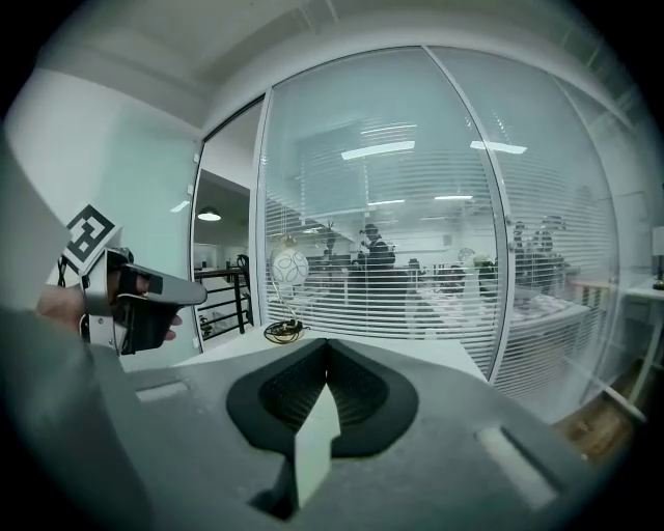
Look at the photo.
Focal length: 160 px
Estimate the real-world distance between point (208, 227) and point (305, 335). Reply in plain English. Close to 355.8 centimeters.
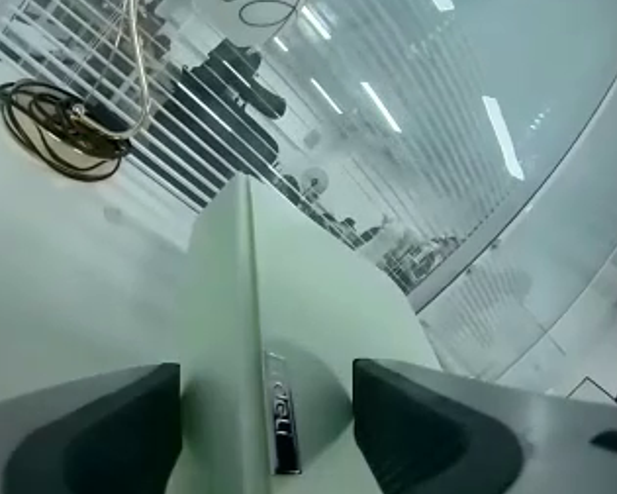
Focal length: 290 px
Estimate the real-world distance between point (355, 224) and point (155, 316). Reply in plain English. Close to 44.3 centimeters.
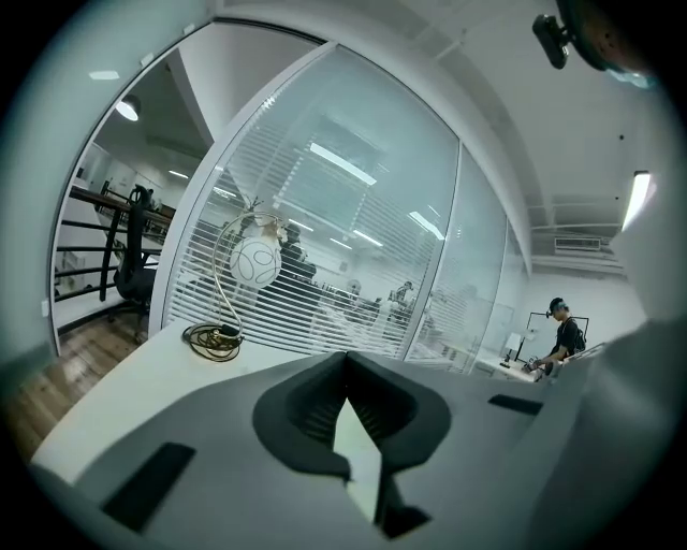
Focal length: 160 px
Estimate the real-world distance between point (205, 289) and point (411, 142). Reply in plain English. Close to 111.6 centimeters.
